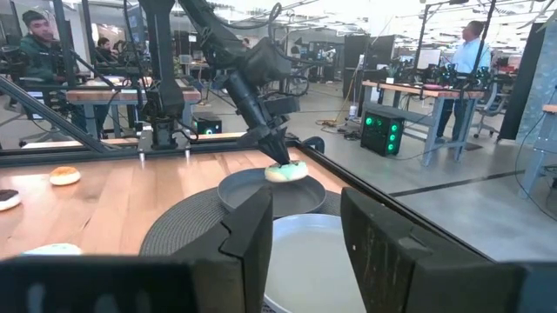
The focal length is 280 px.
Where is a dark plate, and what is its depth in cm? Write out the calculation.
Position in the image: (298, 196)
Edge pixels: (219, 185), (323, 201)
Apparent size = √((323 - 219)² + (201 - 185)²) = 105 px
Physical size ≈ 18.9 cm
Depth = focal length × physical size / apparent size = 280 × 18.9 / 105 = 50.4 cm
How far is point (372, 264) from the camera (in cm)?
7.8
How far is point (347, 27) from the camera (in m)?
4.295
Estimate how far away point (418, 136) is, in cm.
385.2
